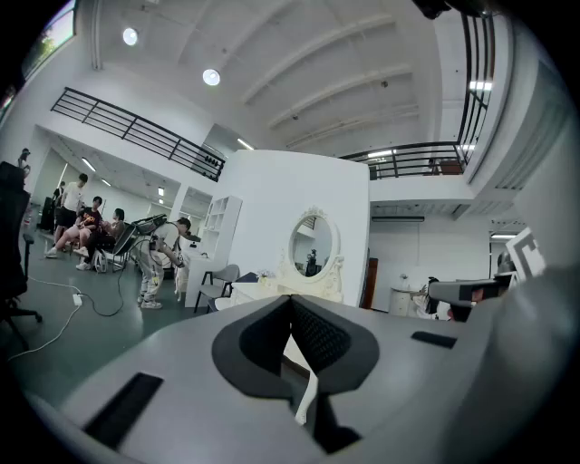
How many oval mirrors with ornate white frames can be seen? There is one oval mirror with an ornate white frame.
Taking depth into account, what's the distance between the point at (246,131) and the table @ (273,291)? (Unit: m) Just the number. 5.71
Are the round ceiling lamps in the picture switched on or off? Switched on
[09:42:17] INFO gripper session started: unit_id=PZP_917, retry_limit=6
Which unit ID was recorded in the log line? PZP_917
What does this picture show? A fisheye view past a dark gripper shows a large white studio-like room with a vanity mirror, upper-level railings, and several people gathered on the left.
